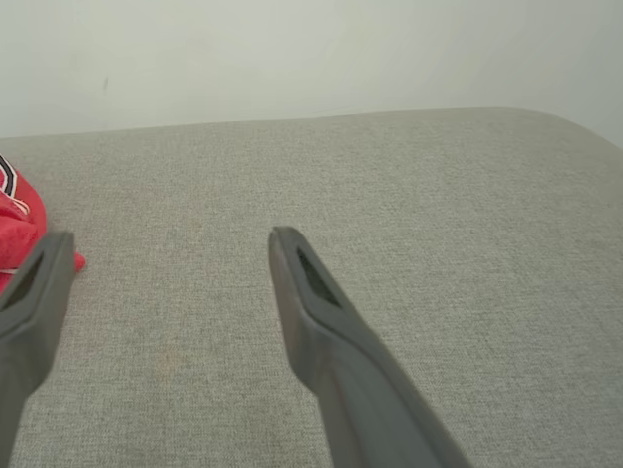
Comparing point (71,100) and point (122,190), the smaller distance from the camera belongs to point (122,190).
Between point (317,218) and point (448,98), the greater distance from the camera belongs to point (448,98).
The distance from point (448,98) to point (71,100) is 49.0 cm.
Between point (122,190) and point (543,31), the distance is 56.4 cm.
Seen from the camera, point (543,31) lies at a depth of 66.4 cm.
In camera coordinates, point (68,465) has a depth of 18.6 cm.
The distance from the camera to point (221,291) is 26.7 cm.
